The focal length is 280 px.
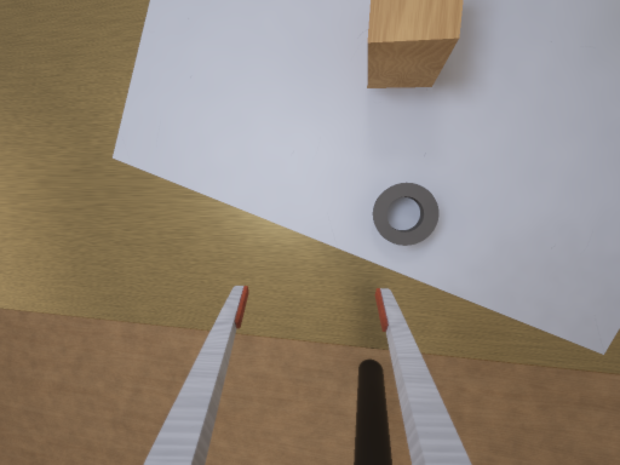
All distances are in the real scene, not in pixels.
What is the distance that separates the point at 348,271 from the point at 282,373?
3.240ft

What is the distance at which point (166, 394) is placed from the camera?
4.058ft

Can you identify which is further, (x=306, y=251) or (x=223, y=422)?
(x=223, y=422)

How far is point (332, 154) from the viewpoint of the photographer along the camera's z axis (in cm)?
28.0

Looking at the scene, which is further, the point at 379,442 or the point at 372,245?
the point at 379,442

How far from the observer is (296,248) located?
0.298m

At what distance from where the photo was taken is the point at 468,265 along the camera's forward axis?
0.266 m

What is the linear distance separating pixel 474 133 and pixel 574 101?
7.9 cm

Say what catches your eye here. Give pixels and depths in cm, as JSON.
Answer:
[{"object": "block", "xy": [411, 41], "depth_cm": 18.8}]

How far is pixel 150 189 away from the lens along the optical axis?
12.80 inches

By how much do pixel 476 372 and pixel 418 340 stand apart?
91.4cm

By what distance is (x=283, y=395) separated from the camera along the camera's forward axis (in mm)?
1127

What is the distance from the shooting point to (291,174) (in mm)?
290

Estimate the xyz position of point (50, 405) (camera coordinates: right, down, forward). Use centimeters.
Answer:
(-126.1, 83.8, 137.7)

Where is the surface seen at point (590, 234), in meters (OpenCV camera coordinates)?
(0.241, 0.002, 0.244)

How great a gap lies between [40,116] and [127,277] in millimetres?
223

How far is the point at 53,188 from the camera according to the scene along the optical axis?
35.2 centimetres

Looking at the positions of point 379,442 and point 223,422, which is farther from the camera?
point 223,422
